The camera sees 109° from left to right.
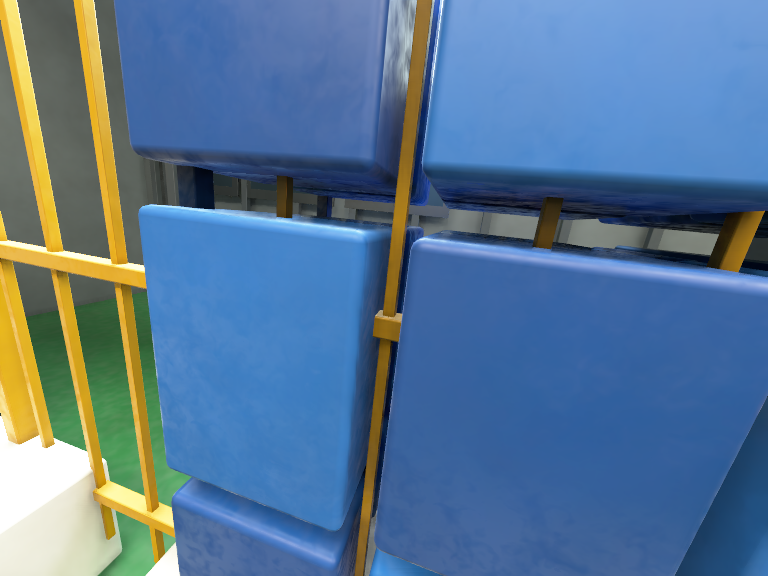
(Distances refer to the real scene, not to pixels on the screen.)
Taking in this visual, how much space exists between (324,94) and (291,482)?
0.52 meters

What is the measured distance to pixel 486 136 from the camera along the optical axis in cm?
25.2

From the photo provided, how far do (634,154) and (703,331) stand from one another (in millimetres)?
167

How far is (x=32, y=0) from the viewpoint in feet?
6.45

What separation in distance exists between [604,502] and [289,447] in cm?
39.0

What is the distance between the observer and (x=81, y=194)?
2.38m

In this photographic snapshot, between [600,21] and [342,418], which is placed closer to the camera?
[600,21]

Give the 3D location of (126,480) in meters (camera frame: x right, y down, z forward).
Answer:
(-0.971, 0.726, 1.037)

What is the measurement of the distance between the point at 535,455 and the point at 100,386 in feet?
7.00

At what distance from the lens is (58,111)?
2174 mm

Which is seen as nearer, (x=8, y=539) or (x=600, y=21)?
(x=600, y=21)

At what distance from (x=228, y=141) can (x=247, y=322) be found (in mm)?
223

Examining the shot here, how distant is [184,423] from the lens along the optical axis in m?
0.45

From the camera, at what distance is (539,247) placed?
33.8 centimetres

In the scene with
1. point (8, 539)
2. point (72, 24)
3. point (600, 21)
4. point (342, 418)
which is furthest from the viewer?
point (72, 24)

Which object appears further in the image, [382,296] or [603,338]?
[382,296]

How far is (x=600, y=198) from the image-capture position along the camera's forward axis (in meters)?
0.29

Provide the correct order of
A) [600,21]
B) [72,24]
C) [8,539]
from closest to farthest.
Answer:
1. [600,21]
2. [8,539]
3. [72,24]

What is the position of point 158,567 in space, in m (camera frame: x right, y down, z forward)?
(-0.523, 0.648, 0.638)

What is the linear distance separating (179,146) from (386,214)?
2010 mm

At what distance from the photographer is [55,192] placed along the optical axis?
2230 mm

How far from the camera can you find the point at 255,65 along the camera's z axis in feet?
0.96

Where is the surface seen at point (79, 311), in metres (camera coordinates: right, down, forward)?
(-2.633, 0.203, 2.376)
